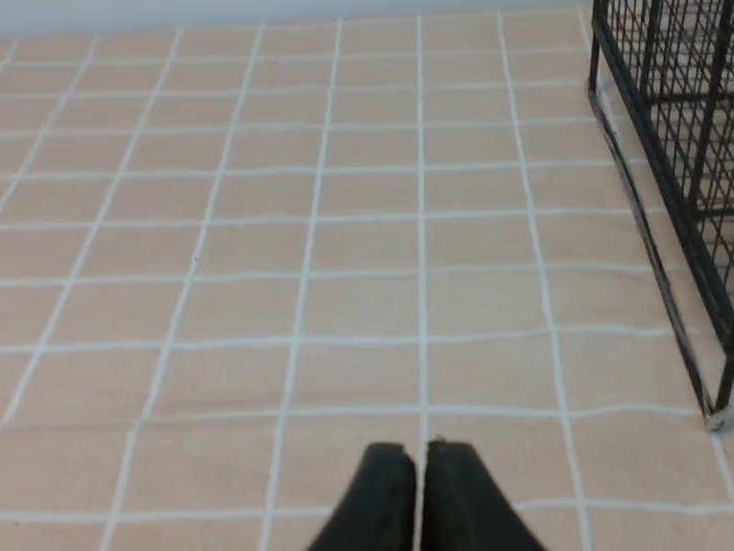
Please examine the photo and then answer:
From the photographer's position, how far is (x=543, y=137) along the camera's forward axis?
1.451ft

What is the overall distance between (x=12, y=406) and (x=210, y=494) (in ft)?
0.282

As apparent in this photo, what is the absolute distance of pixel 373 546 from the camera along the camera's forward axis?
8.8cm

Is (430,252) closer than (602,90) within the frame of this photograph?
Yes

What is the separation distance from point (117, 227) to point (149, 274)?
0.132ft

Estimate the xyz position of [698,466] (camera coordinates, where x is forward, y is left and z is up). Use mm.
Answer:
(286, -106, -61)

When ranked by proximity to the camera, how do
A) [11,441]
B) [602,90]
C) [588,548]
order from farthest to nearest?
[602,90], [11,441], [588,548]

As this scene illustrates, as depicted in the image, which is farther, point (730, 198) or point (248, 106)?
point (248, 106)

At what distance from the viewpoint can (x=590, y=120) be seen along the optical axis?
45.3cm

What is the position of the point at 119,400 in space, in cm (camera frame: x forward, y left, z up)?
(32.3, 8.7, -4.4)

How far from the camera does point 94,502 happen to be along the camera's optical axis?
288 mm

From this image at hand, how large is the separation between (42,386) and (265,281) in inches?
3.65

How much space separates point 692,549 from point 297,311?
16.7 centimetres

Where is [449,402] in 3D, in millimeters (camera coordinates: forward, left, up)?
(312, -29, -44)

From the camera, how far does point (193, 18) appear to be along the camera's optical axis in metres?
0.573

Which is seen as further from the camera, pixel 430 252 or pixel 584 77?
pixel 584 77

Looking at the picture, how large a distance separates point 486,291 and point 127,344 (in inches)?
5.48

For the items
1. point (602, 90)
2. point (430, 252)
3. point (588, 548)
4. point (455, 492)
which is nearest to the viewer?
point (455, 492)

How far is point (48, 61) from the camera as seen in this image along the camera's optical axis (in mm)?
535

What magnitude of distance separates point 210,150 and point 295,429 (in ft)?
0.621

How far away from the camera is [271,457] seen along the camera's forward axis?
0.298m

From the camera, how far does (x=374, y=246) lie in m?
0.383

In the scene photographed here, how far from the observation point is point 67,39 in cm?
55.5
